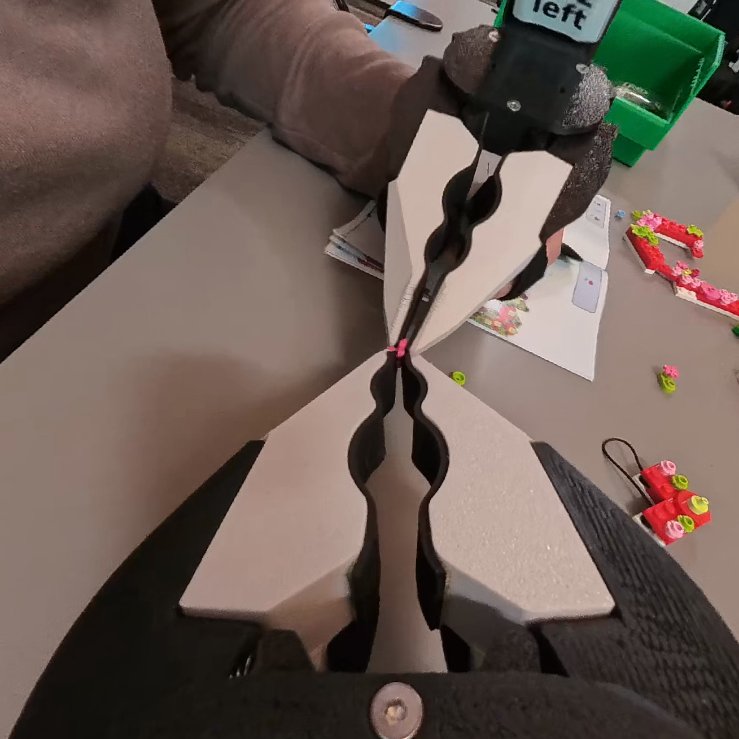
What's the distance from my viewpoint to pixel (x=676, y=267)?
34.2cm

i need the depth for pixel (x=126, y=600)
6.6cm

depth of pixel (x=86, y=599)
13.7cm

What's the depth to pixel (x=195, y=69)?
34.8cm

